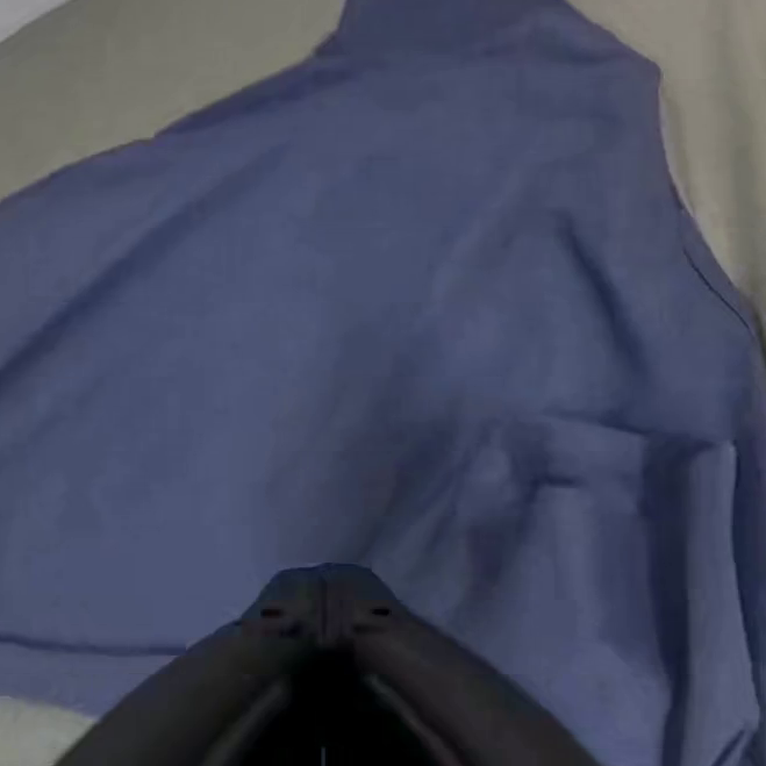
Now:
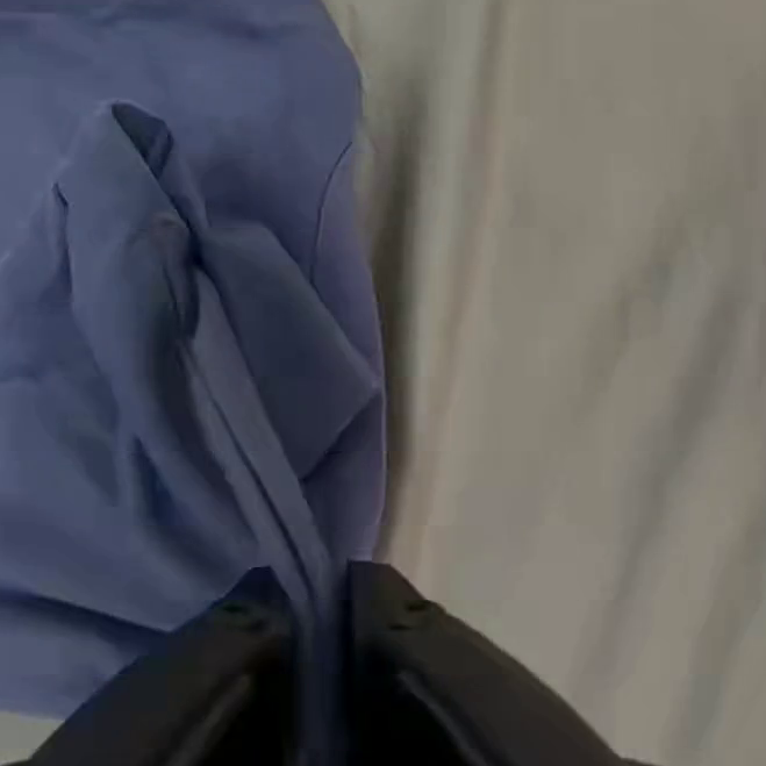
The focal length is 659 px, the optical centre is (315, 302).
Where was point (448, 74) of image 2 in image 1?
[748, 141]
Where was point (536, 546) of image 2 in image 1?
out of view
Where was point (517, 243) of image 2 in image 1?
out of view
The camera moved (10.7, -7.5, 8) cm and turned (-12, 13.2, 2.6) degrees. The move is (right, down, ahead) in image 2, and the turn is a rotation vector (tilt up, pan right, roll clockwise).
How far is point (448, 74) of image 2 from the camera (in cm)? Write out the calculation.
Same point in image 1: (748, 141)
Lens distortion: too large to triangulate
Estimated depth ~ 24.4 cm
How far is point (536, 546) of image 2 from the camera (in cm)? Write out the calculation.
Same point in image 1: out of view, so can't triangulate
Estimated depth ~ 17.2 cm
